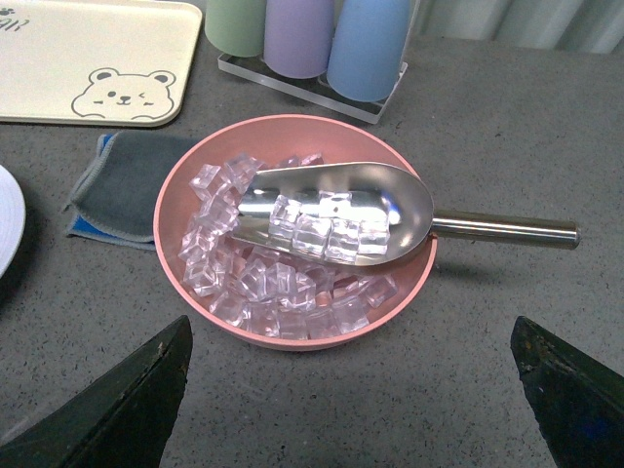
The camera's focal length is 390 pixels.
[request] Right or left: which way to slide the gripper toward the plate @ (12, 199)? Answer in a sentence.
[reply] To center on the plate @ (12, 199), the arm must translate left.
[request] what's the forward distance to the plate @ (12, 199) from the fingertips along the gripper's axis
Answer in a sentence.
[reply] Depth-wise, along the approach, the plate @ (12, 199) lies in front of the fingers by 0.227 m.
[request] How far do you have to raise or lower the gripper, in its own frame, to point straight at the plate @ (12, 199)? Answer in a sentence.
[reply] In the gripper's frame, the vertical correction needed to align with the plate @ (12, 199) is 0.067 m down.
